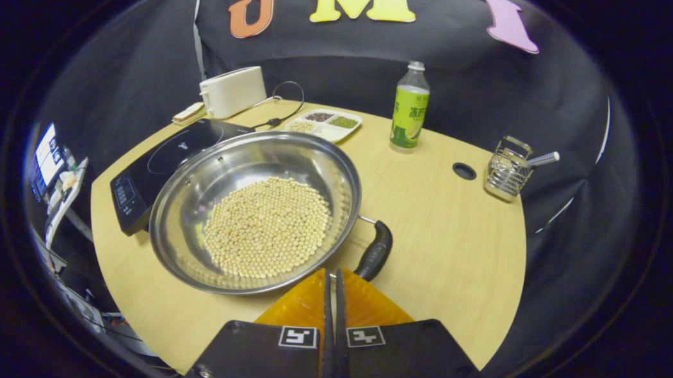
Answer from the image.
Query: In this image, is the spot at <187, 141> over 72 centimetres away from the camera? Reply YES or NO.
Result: NO
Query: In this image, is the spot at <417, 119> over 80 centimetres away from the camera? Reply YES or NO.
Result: NO
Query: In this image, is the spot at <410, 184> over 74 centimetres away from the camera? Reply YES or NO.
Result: NO
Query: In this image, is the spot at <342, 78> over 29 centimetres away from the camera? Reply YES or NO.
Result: YES
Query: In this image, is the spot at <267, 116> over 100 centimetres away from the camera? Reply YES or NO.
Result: NO
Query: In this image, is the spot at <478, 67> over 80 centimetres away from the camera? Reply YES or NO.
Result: NO
